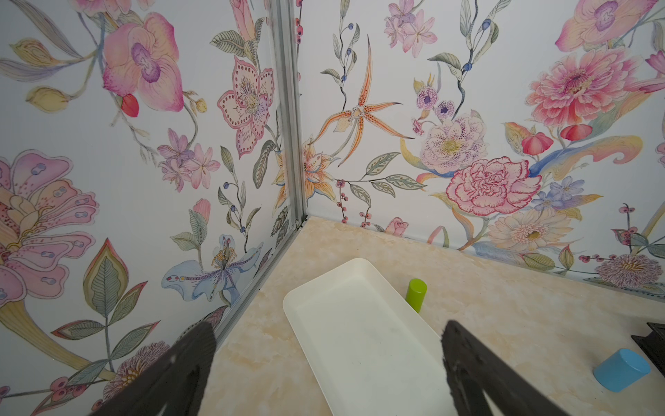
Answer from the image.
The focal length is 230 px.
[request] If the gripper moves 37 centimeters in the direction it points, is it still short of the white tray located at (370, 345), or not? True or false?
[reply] False.
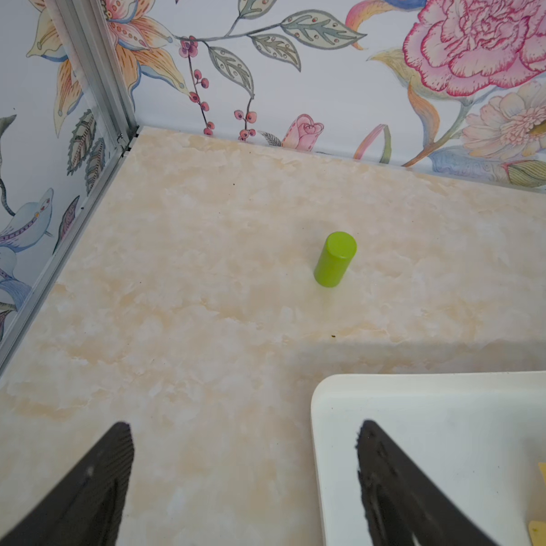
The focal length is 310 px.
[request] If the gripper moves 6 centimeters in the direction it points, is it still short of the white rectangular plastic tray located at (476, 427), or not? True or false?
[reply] True.
